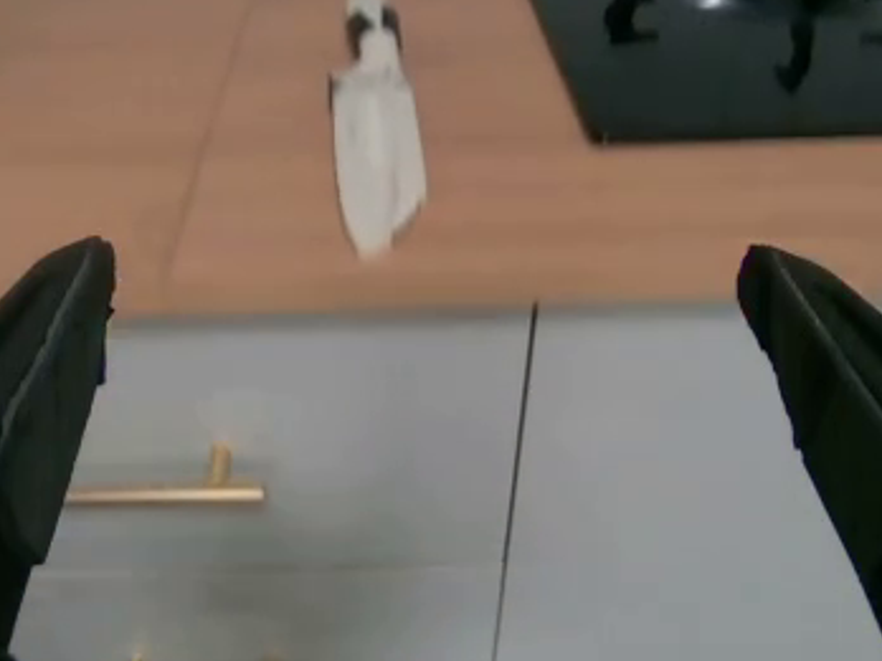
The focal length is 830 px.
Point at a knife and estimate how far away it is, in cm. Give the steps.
Location: (376, 122)
Opposite edges: (333, 124), (416, 114)
Span in pixels = √((416 - 333)² + (124 - 114)²) = 84 px
Physical span ≈ 4.1 cm
Depth = focal length × physical span / span in pixels = 830 × 4.1 / 84 = 40.5 cm
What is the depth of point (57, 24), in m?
0.543
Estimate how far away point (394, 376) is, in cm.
38.1
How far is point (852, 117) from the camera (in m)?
0.412
